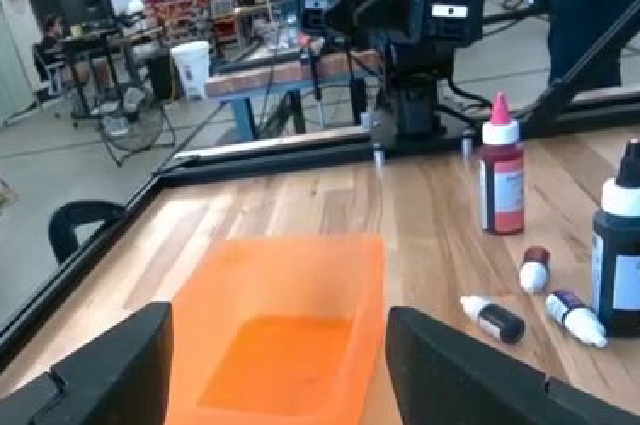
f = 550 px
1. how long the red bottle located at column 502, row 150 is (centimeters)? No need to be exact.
12 cm
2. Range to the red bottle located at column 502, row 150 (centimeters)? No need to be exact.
45 cm
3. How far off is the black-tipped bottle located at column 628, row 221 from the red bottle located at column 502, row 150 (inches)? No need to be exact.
6 in
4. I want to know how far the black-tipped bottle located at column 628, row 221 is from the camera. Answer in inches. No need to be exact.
12 in
